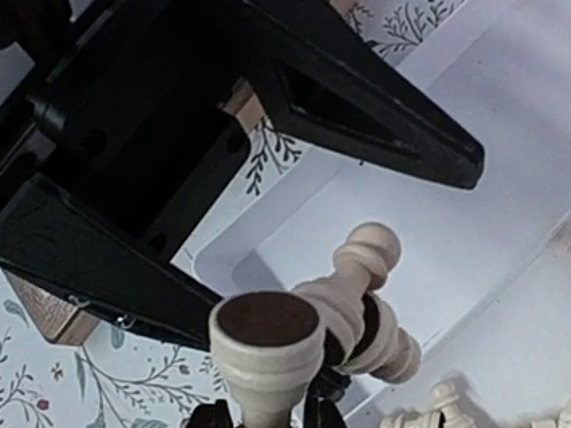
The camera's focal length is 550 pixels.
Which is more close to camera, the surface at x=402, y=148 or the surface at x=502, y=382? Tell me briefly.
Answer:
Pretty sure it's the surface at x=402, y=148.
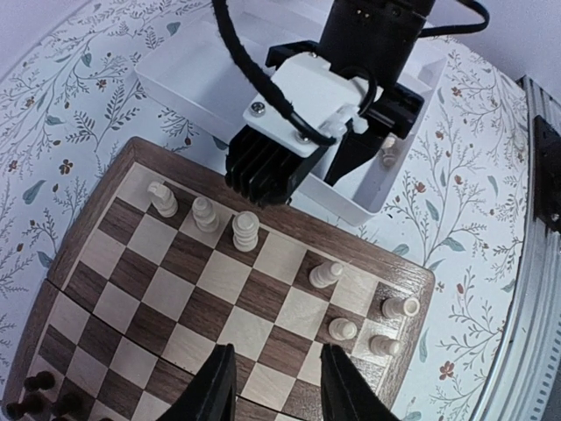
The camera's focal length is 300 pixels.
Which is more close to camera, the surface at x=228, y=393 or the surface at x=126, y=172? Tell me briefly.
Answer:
Pretty sure it's the surface at x=228, y=393.
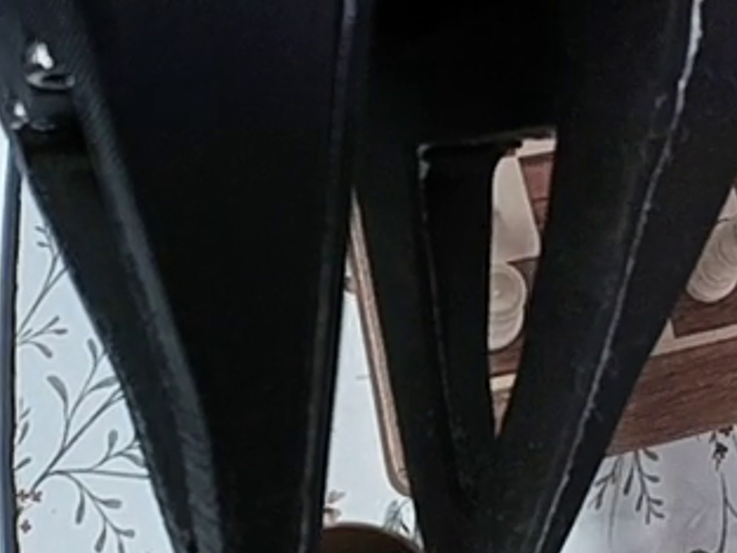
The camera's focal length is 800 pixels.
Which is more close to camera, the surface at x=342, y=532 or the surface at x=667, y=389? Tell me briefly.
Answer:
Pretty sure it's the surface at x=342, y=532.
